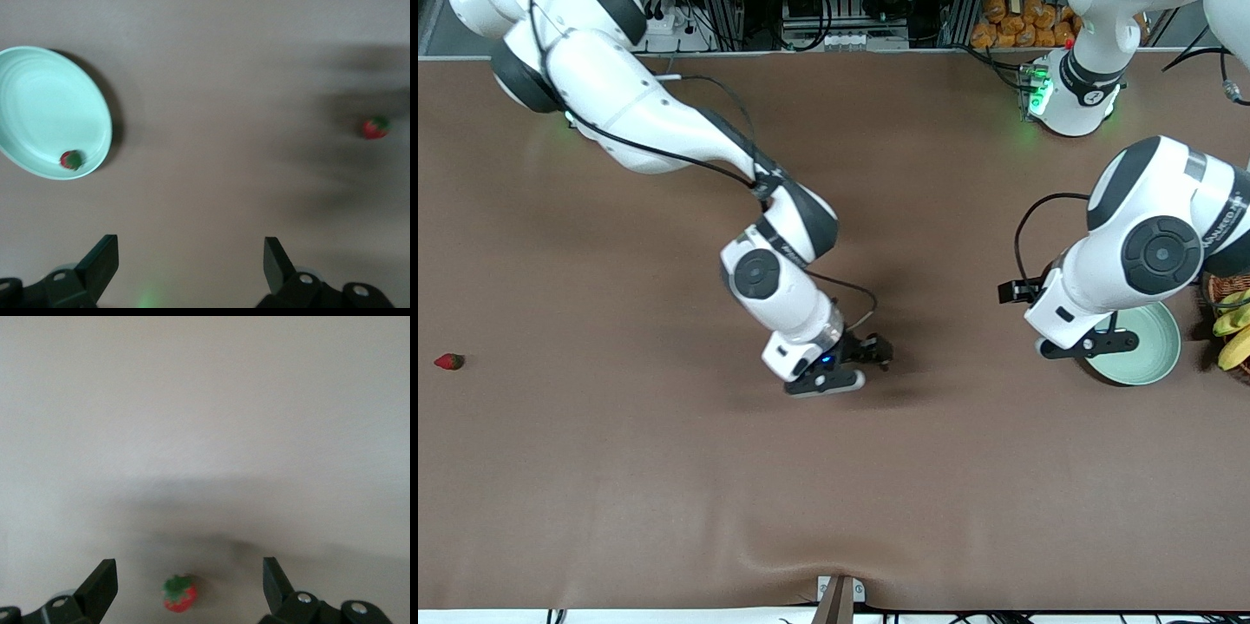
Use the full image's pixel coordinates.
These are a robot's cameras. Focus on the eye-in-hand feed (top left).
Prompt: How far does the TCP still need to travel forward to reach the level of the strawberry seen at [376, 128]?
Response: 182 mm more.

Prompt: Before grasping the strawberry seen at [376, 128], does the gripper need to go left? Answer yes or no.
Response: No

